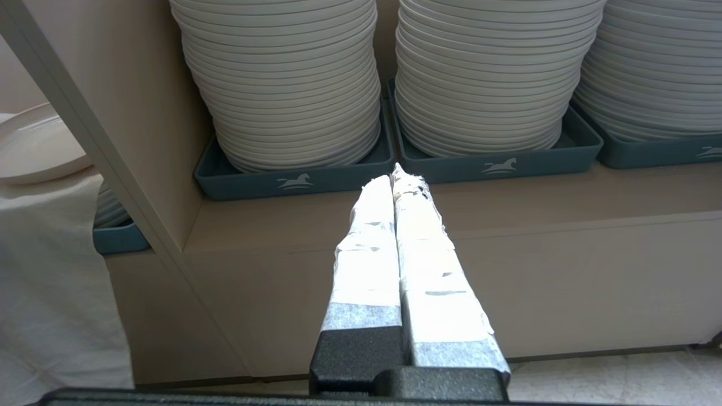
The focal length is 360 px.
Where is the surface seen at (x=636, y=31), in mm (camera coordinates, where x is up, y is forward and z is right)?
(205, 413, 320)

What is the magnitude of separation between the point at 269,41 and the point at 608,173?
45.4 cm

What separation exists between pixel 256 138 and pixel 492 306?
15.72 inches

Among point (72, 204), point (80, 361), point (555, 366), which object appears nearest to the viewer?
point (72, 204)

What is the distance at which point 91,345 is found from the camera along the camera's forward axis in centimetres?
45.0

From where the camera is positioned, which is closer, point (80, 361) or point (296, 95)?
point (296, 95)

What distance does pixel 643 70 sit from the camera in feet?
1.42

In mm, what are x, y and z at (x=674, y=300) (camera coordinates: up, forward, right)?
(-147, 551, 486)

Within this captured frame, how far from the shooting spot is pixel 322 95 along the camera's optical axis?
0.41 metres

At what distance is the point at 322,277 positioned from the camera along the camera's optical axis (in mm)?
455

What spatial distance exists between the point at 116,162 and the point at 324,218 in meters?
0.22

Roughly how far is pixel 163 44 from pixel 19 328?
0.39 meters

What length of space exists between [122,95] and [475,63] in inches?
14.14

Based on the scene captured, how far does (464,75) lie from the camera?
40.0 centimetres

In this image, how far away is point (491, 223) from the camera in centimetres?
42.3

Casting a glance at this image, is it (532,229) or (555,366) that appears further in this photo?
(555,366)

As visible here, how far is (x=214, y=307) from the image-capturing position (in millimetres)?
489

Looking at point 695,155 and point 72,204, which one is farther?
point 695,155

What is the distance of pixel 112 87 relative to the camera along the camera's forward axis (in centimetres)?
32.6

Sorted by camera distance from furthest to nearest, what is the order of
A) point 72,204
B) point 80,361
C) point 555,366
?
point 555,366
point 80,361
point 72,204

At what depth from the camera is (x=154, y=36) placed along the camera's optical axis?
0.39 m

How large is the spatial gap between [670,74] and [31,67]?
0.64m

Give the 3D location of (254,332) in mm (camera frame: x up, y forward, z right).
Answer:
(-192, 541, -164)
